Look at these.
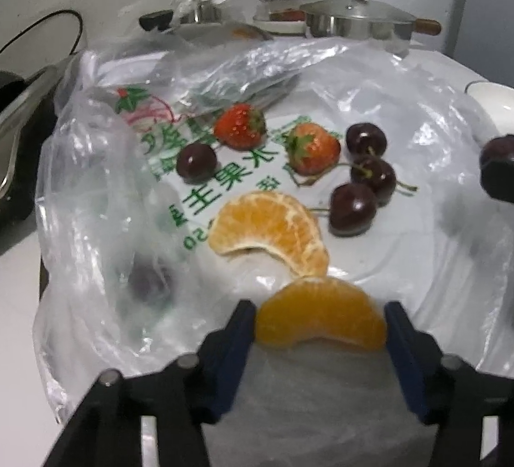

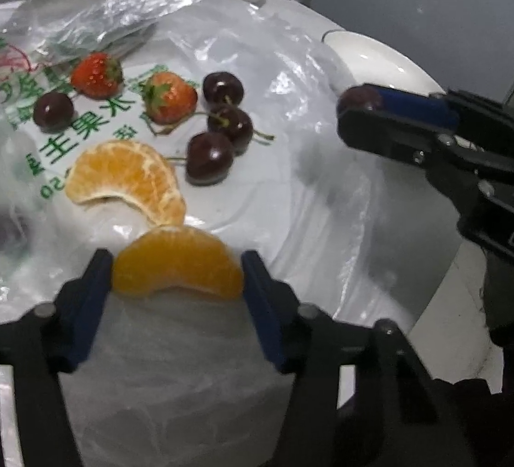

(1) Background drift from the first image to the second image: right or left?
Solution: Left.
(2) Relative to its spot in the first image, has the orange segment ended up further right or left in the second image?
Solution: Left.
